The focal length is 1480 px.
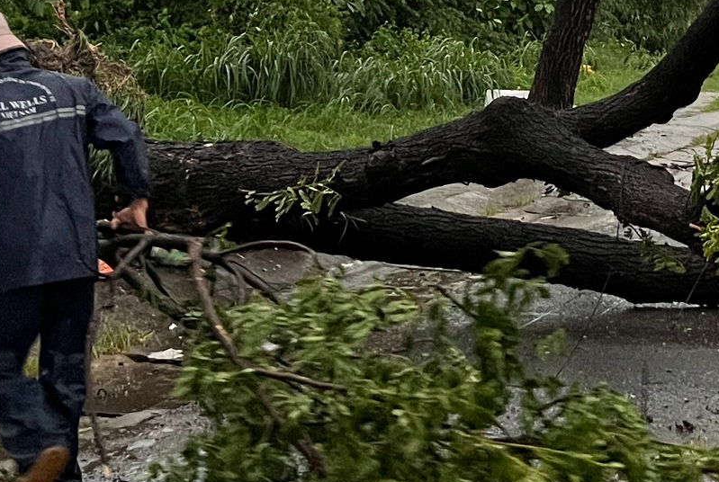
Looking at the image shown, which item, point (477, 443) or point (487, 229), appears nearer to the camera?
point (477, 443)

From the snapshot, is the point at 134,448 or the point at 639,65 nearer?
the point at 134,448

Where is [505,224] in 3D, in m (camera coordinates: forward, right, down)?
(7.84, 0.77, -0.09)

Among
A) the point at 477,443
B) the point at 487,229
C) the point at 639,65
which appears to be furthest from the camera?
the point at 639,65

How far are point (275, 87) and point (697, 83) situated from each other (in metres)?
7.14

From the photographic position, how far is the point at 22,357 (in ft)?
15.4

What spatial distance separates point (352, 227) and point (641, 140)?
8.87 metres

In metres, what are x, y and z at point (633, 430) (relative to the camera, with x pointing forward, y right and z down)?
(4.13, 0.75, 0.52)

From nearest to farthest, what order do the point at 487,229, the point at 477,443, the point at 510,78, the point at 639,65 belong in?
the point at 477,443 → the point at 487,229 → the point at 510,78 → the point at 639,65

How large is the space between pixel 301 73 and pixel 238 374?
1068 cm

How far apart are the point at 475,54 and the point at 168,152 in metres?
10.8

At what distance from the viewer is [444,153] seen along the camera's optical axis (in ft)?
24.3

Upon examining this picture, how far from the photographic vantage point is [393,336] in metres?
7.57

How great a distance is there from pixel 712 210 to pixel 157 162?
2.84 meters

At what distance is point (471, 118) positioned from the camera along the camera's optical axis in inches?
294

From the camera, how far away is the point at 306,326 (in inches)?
166

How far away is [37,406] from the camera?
4.66 m

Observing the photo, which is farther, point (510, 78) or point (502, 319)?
point (510, 78)

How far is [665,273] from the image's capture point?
7.56m

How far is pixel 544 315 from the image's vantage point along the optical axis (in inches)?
319

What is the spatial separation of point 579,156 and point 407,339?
2684mm

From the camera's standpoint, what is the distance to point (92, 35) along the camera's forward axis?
15.1 m

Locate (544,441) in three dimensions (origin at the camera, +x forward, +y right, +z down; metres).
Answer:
(4.04, 0.50, 0.54)
